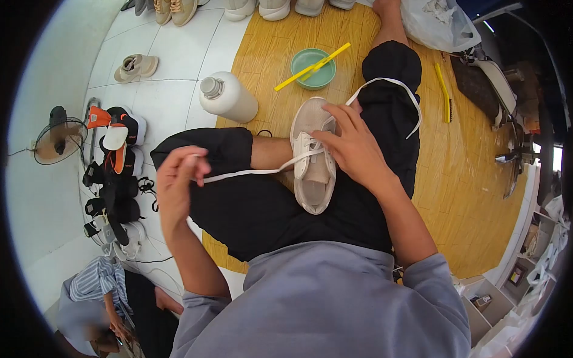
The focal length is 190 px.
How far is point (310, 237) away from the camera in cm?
36.7

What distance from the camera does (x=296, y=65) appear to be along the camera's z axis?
40.9 cm

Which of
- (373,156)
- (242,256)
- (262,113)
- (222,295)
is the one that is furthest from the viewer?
(262,113)

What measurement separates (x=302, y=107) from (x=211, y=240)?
49.1 cm

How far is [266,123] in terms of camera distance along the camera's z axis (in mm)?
484

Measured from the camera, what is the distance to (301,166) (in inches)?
13.74

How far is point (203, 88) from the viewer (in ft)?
0.826

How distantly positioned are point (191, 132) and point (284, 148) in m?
0.217

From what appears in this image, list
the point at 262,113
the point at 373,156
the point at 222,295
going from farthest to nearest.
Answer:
the point at 262,113
the point at 222,295
the point at 373,156

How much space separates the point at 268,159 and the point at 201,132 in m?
0.160

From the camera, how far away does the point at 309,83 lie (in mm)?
432

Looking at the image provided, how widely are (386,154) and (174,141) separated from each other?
0.464 m

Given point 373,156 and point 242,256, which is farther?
point 242,256

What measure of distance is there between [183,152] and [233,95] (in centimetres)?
13.4

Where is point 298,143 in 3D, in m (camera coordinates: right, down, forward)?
(0.025, -0.073, 0.382)

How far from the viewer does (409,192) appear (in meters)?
0.350

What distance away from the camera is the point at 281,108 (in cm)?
47.4

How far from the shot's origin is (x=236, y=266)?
1.851 ft

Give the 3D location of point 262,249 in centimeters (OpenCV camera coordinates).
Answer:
(-5.4, 15.9, 39.4)

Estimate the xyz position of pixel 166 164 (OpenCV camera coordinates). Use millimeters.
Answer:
(-178, -21, 234)

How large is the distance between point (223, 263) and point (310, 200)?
38.2 cm

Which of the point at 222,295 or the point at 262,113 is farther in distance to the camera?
the point at 262,113
